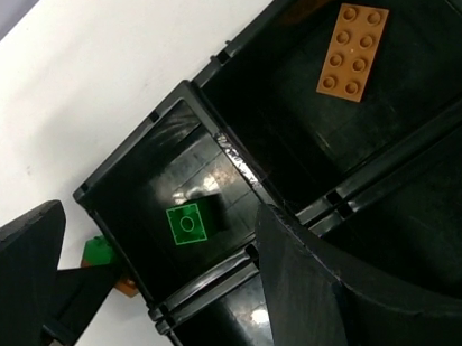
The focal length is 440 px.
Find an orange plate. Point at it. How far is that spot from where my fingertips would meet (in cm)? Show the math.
Where the fingertips would meet: pixel (157, 212), depth ≈ 14.9 cm
Orange plate: pixel (352, 52), depth ≈ 30.7 cm
Ahead = object depth − fingertip depth = 30.7 − 14.9 = 15.8 cm
Right of the fingertips ≈ 13.1 cm
Down from the fingertips ≈ -9.3 cm
Total distance = √(ahead² + right² + down²) = √(15.8² + 13.1² + (-9.3)²) = 22.5 cm
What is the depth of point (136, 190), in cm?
41.5
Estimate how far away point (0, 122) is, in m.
0.506
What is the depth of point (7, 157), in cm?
50.5
